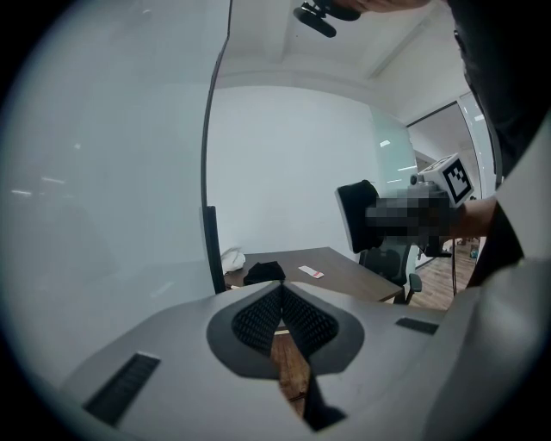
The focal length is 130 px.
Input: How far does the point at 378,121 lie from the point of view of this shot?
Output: Roughly 111.0 cm.
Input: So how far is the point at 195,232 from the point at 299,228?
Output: I'd say 107.9 cm.
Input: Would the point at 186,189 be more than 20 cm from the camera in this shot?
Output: Nope.
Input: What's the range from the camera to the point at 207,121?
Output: Roughly 20.7 cm from the viewpoint.
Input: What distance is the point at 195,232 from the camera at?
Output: Roughly 17.1 cm.
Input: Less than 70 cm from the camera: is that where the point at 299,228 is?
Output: Nope.
